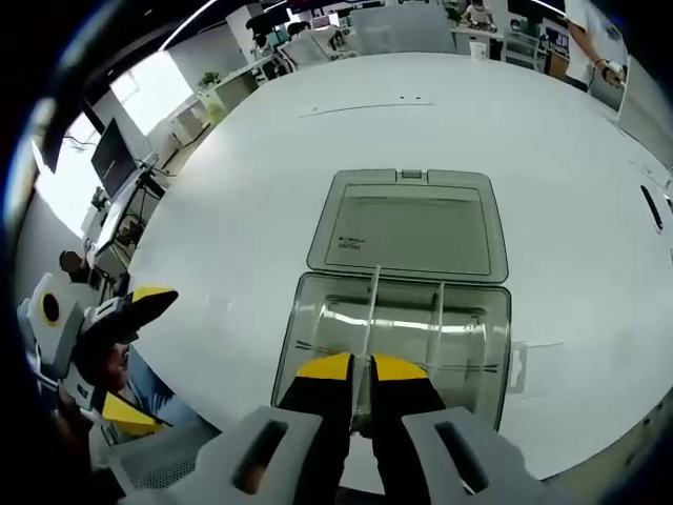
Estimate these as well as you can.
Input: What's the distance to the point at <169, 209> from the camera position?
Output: 42.3 cm
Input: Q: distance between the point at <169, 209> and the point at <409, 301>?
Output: 59.9 cm
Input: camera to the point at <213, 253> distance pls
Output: 28.9 cm
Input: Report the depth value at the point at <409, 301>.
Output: 18.8 cm
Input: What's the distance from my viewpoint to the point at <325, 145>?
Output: 34.0 cm
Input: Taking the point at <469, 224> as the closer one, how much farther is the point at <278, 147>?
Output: 20.1 cm
